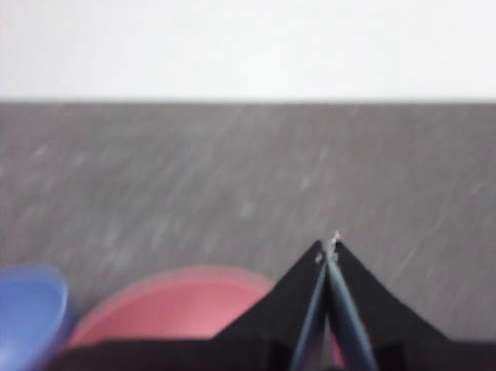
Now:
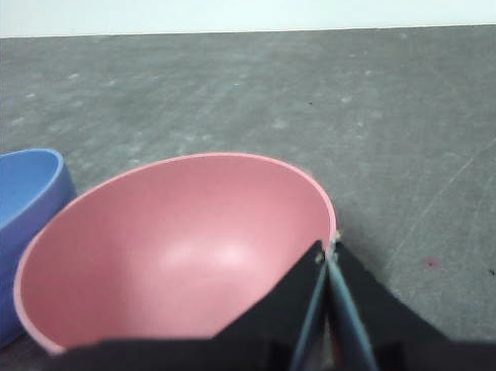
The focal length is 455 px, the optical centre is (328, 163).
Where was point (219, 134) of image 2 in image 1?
[190, 222]
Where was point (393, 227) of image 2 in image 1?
hidden
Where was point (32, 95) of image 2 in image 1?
[1, 175]
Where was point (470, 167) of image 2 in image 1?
[415, 256]
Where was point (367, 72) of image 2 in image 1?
[324, 152]
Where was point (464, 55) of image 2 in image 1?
[407, 135]
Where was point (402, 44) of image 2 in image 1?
[353, 122]
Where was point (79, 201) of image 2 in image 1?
hidden
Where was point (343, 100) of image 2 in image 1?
[303, 183]
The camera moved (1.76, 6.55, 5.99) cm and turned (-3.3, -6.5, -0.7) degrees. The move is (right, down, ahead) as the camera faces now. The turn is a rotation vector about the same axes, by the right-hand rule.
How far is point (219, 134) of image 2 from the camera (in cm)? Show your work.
In image 1: (190, 222)
Lens distortion: small
With the camera's turn undone = (190, 222) rotated by (3.3, 6.5, 0.7) degrees = (245, 193)
Disparity in y = 193 - 134 = 59 px
Pixels from centre = 193 - 163 = 30 px
Depth = (focal length · move down - pixels from centre · move ahead) / disparity = (455 · 6.55 - 30 · 5.99) / 59 = (2980.25 - 179.7) / 59 = 2800.55 / 59 = 47.5 cm
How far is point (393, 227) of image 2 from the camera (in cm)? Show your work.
In image 1: hidden, so can't triangulate
Depth ≈ 32.8 cm
